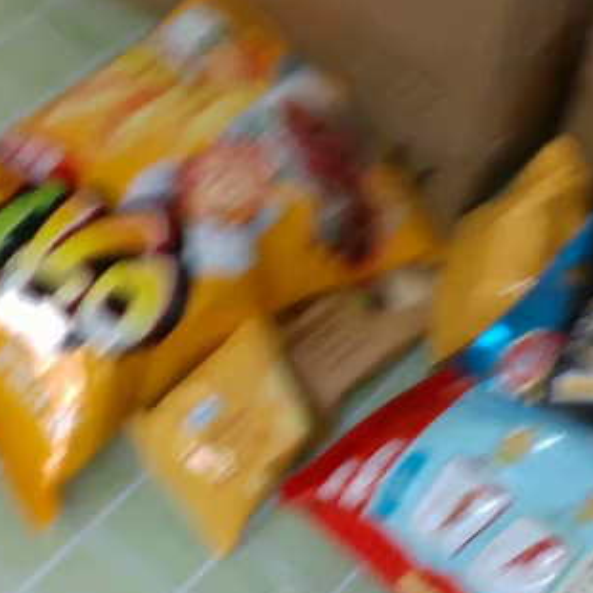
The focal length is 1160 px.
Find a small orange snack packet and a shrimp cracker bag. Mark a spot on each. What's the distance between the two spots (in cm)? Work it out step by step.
Small orange snack packet: at (230, 427), depth ≈ 48.3 cm
Shrimp cracker bag: at (197, 192), depth ≈ 48.8 cm
Difference in the image plane ≈ 10.0 cm
Depth difference = 48.8 - 48.3 = 0.5 cm
Distance = sqrt(difference in the image plane^2 + depth difference^2) = sqrt(10.0^2 + 0.5^2) = 10.0 cm
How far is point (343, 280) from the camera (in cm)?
53.8
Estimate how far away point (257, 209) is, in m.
0.492
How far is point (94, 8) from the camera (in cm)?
61.3
